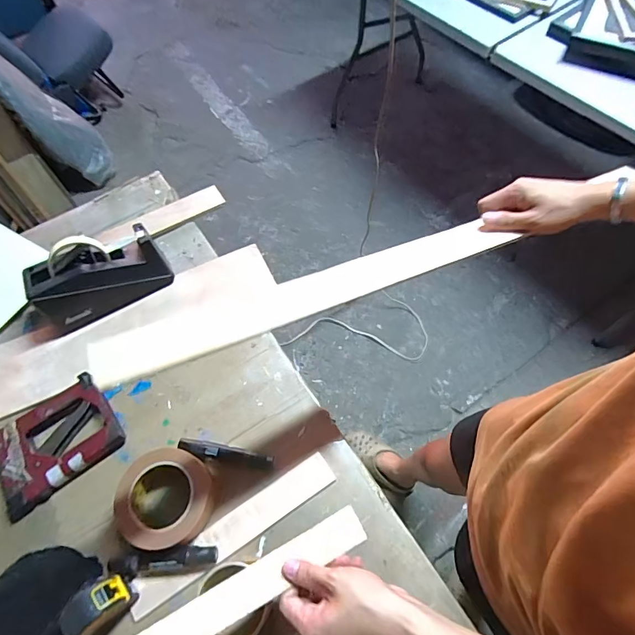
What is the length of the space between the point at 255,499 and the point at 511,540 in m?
0.310

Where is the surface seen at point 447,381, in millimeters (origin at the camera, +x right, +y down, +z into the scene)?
(440, 216, 1439)

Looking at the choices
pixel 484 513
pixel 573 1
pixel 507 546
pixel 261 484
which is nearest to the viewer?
pixel 507 546

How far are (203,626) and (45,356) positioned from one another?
488 mm

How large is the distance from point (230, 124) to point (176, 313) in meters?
1.673

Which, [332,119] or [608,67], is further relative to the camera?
[332,119]

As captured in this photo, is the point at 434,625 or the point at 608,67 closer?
the point at 434,625

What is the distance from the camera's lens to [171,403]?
0.633m

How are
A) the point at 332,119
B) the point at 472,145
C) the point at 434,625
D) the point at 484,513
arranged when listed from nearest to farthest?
the point at 434,625, the point at 484,513, the point at 472,145, the point at 332,119

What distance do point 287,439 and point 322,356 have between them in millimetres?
899

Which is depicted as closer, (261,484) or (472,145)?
(261,484)

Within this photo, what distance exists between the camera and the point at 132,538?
506mm

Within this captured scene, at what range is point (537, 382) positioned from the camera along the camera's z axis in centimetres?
139.6

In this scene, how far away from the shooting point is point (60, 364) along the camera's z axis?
26.34 inches

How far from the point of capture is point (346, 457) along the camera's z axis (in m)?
0.588

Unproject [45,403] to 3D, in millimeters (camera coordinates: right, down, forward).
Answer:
(-406, 128, 630)

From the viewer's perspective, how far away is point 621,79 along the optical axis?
102.7 centimetres

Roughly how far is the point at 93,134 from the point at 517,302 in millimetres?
1866

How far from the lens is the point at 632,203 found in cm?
45.2

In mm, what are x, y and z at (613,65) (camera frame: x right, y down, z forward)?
(720, -612, 1033)

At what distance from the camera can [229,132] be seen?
2052 millimetres

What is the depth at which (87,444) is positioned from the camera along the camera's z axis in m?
0.590

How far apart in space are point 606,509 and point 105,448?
0.582 meters
